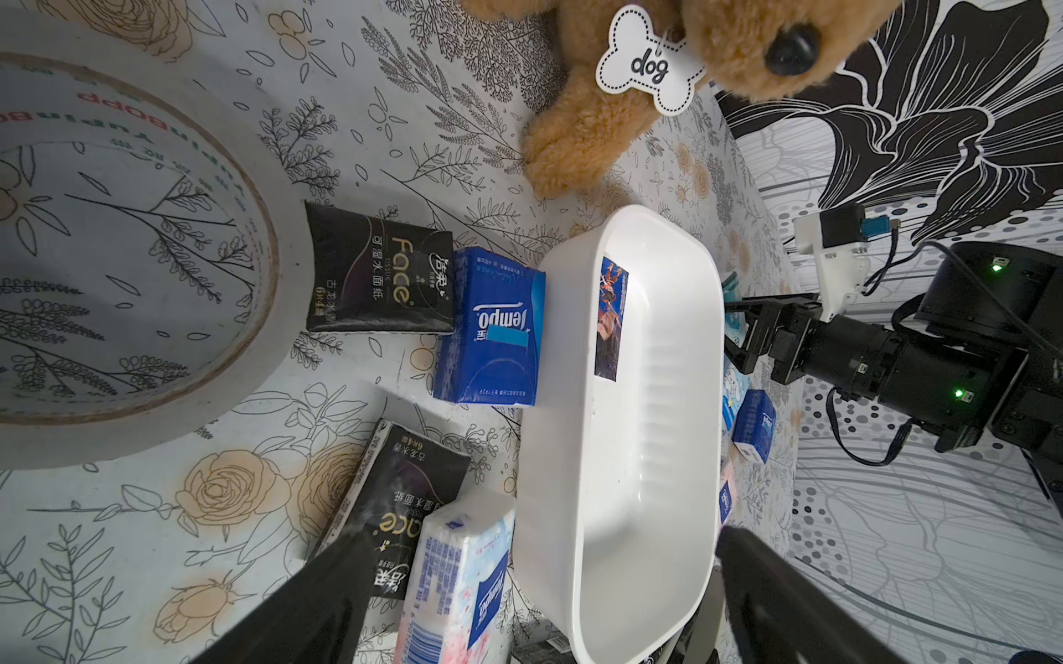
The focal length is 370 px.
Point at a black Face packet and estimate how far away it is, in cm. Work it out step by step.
Pixel: (382, 264)
Edge pixels: (378, 331), (380, 220)
Size in pixels = √((380 - 378)² + (331 - 220)²) = 111 px
Actual size ≈ 4.4 cm
Depth = focal length · actual size / size in pixels = 370 · 4.4 / 111 = 14.7 cm
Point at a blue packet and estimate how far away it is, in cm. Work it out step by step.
Pixel: (489, 356)
Edge pixels: (482, 403), (505, 258)
Size in pixels = √((505 - 482)² + (403 - 258)²) = 147 px
Actual size ≈ 7.1 cm
Depth = focal length · actual size / size in pixels = 370 · 7.1 / 147 = 17.9 cm
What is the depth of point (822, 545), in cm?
67.7
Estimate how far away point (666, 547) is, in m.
0.29
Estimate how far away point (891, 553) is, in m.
0.62
